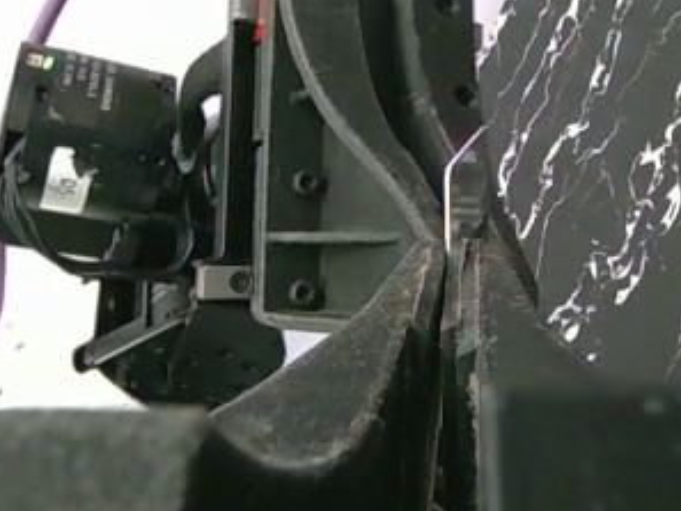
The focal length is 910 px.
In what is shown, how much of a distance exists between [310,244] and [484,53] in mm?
515

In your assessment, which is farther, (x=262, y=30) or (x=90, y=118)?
(x=90, y=118)

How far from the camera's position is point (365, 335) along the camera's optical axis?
0.334 feet

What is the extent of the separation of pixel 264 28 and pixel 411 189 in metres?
0.071

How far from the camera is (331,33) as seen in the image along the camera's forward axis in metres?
0.226

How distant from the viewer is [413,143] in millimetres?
226

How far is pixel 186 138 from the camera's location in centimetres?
31.2

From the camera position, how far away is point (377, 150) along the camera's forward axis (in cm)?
21.2

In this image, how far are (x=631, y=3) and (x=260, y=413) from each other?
537 mm

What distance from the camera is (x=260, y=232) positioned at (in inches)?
9.66

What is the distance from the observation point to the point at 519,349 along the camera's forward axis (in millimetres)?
95

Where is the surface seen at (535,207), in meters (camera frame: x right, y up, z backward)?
(0.132, 0.032, -0.601)

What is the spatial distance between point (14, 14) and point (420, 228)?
20.05 inches

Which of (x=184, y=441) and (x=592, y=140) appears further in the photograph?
(x=592, y=140)

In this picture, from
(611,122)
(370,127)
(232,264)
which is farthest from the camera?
(611,122)

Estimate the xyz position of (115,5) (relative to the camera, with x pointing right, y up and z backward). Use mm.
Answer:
(-155, 175, -648)

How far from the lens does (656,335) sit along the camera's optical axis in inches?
18.58

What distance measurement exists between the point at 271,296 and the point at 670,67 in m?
0.357

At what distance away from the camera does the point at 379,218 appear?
21.7 centimetres

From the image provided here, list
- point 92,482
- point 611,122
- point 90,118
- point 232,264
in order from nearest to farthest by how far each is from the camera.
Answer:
point 92,482
point 232,264
point 90,118
point 611,122

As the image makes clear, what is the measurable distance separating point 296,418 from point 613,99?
513mm

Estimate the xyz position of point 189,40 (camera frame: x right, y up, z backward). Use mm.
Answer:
(-109, 157, -671)

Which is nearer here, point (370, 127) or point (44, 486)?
point (44, 486)
